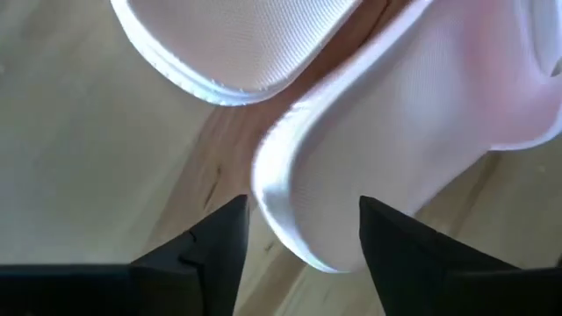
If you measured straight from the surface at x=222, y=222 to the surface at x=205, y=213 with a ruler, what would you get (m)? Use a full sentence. The direct distance between the surface at x=222, y=222 and the surface at x=205, y=213 works out to 0.057 m.
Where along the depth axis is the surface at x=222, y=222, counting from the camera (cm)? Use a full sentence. From the viewpoint of this photo, the surface at x=222, y=222 is 7.9 cm away.
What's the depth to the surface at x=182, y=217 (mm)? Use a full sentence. Measured from the camera, the surface at x=182, y=217 is 128 mm away.
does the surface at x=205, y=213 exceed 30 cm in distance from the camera no
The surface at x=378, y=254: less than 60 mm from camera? no
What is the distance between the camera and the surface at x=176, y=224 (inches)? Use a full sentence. The surface at x=176, y=224 sits 5.0 in from the camera.
